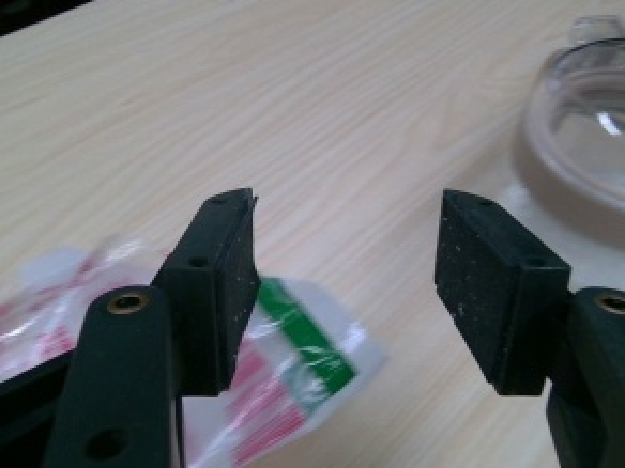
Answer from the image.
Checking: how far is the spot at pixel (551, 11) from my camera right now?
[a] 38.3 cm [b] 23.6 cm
[a]

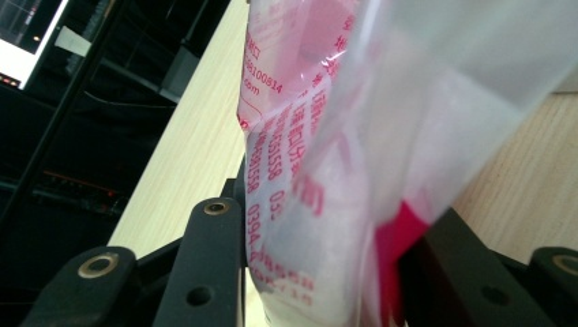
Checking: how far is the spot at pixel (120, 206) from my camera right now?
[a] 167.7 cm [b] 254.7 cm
[a]

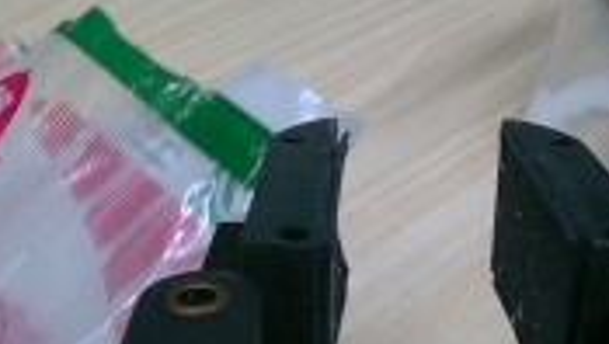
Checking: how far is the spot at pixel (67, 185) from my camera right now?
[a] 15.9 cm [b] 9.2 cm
[a]

